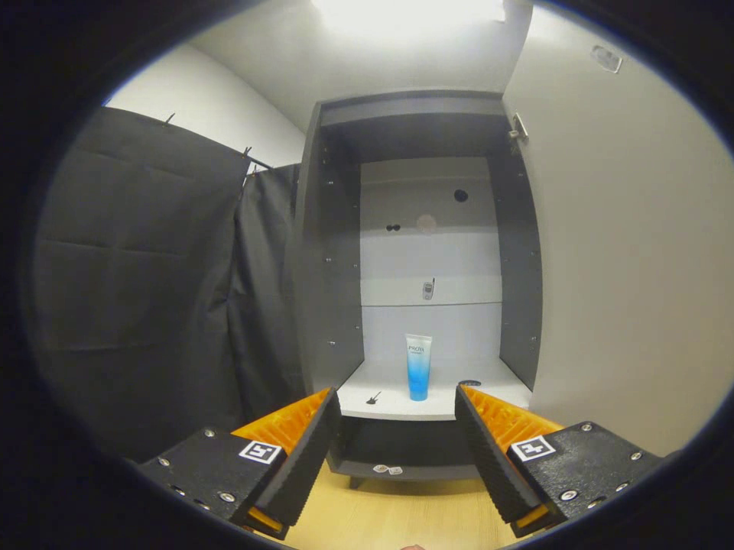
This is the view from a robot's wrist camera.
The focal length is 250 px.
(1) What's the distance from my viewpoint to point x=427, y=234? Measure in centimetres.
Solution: Close to 63.4 centimetres.
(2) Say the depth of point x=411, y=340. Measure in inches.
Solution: That's 14.8 inches.
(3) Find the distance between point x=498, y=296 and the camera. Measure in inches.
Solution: It's 23.1 inches away.
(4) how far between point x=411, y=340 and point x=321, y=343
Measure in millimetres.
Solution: My estimate is 158 millimetres.
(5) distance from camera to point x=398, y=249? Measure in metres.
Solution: That's 0.650 metres.
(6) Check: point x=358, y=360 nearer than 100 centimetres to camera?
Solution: yes
